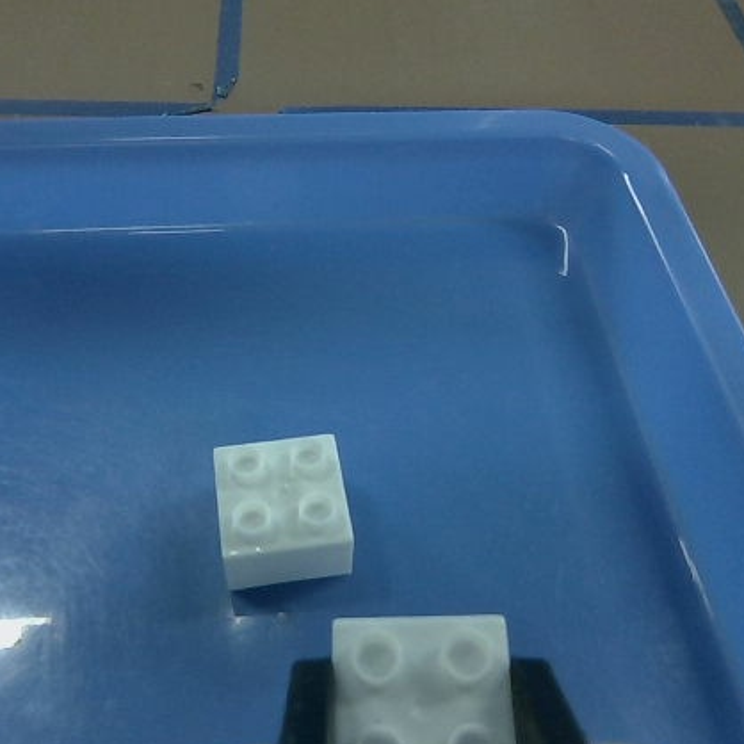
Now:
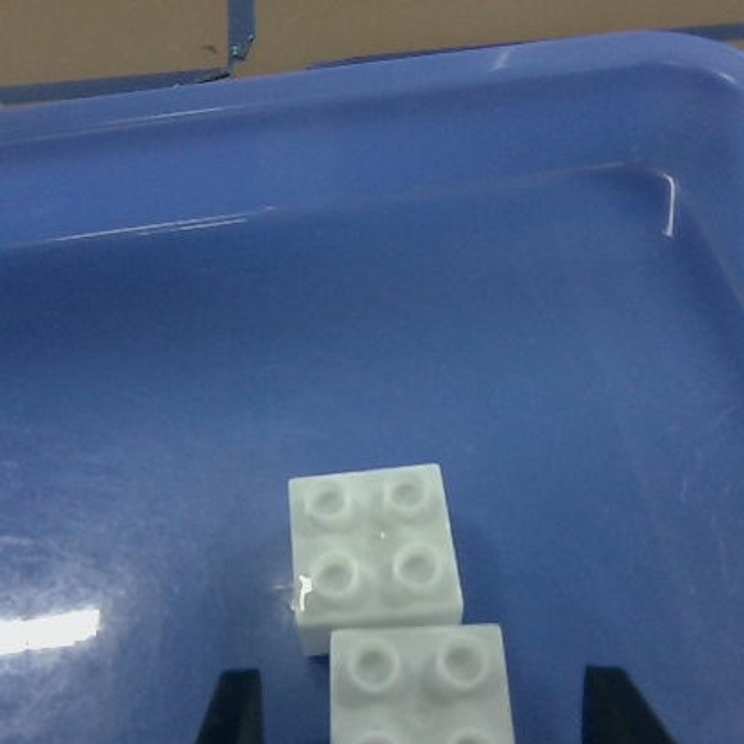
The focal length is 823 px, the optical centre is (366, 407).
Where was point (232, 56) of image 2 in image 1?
[216, 94]
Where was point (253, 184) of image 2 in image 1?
[222, 202]
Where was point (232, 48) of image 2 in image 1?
[216, 88]
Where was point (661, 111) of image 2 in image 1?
[561, 176]
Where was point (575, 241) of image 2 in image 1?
[482, 274]
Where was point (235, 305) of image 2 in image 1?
[196, 298]
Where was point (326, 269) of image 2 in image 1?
[275, 277]
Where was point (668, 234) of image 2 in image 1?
[563, 274]
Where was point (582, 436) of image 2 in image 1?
[465, 426]
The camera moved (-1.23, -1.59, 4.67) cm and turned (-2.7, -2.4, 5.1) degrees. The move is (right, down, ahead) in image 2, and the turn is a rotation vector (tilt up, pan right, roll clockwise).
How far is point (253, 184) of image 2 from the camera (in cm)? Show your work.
In image 1: (222, 202)
Lens distortion: small
Corrected for the turn = (222, 202) rotated by (2.7, 2.4, -5.1) degrees = (236, 174)
Shift in x = 236 − 253 = -17 px
Pixels from centre = 236 − 366 = -130 px
Depth = (focal length × move right − pixels from centre × move ahead) ÷ shift = (823 × (-1.23) − (-130) × 4.67) ÷ (-17) = (-1012.29 − (-607.1)) ÷ (-17) = -405.19 ÷ (-17) = 23.8 cm
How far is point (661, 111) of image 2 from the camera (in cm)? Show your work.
In image 1: (561, 176)
Lens distortion: small
Corrected for the turn = (561, 176) rotated by (2.7, 2.4, -5.1) degrees = (577, 112)
Shift in x = 577 − 661 = -84 px
Pixels from centre = 577 − 366 = 211 px
Depth = (focal length × move right − pixels from centre × move ahead) ÷ shift = (823 × (-1.23) − 211 × 4.67) ÷ (-84) = (-1012.29 − 985.37) ÷ (-84) = -1997.66 ÷ (-84) = 23.8 cm
